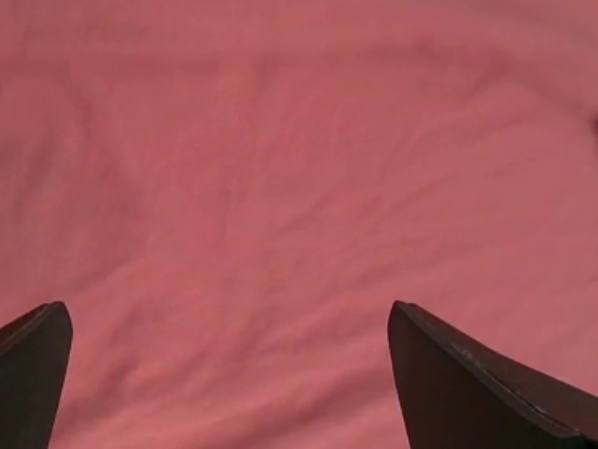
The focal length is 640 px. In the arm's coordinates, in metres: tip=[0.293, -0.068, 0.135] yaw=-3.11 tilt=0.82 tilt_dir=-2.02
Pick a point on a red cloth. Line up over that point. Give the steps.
Red cloth: pixel (221, 98)
Spot straight below the gripper: (95, 234)
Offset right in the image ≈ 0.056 m
Offset up in the image ≈ 0.055 m
Image right, in the arm's axes = (cos(yaw), sin(yaw)) = (cos(-3.11), sin(-3.11)) = (-1.000, -0.032)
Image up, in the arm's axes = (-sin(yaw), cos(yaw)) = (0.032, -1.000)
Move = offset right × image right + offset up × image up = 0.056 × (-1.000, -0.032) + 0.055 × (0.032, -1.000) = (-0.054, -0.057) m
Target = tip + move = (0.293, -0.068) + (-0.054, -0.057) = (0.239, -0.125) m
Length of the move = √((-0.054)² + (-0.057)²) = 0.079 m
Lined up already (within 0.02 m)? 0.079 ≥ 0.02, so no
